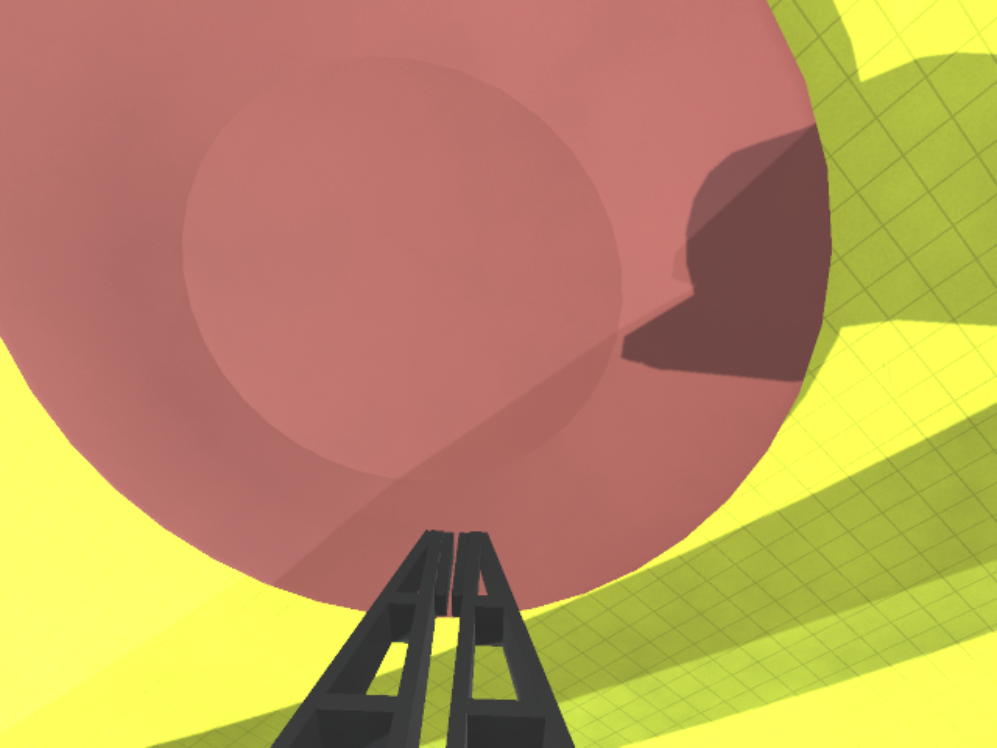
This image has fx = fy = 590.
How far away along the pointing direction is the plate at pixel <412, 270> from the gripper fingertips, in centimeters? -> 6.8 cm forward.
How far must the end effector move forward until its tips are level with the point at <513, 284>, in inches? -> That'd be 2.6 in.
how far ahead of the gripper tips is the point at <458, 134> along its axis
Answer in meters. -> Around 0.066 m to go.
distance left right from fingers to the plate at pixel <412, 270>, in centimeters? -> My estimate is 1.8 cm left.
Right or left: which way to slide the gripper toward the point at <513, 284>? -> Right for the point at <513, 284>.
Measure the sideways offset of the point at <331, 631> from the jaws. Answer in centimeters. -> Just about 6.7 cm left.
